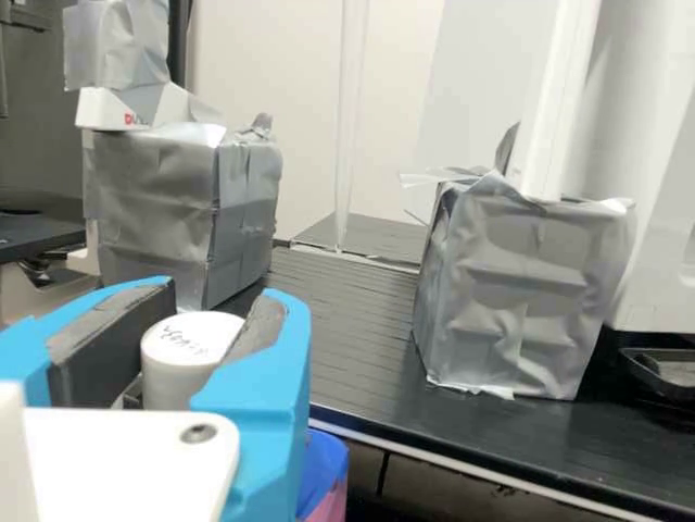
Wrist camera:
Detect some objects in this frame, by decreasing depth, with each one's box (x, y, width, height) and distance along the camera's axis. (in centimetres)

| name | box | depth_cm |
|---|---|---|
| silver tape covered box | [84, 117, 198, 193] | 30.0 |
| silver tape covered box | [63, 0, 106, 90] | 28.6 |
| black plastic tray | [620, 348, 75, 53] | 27.4 |
| silver tape covered box | [414, 173, 220, 227] | 25.9 |

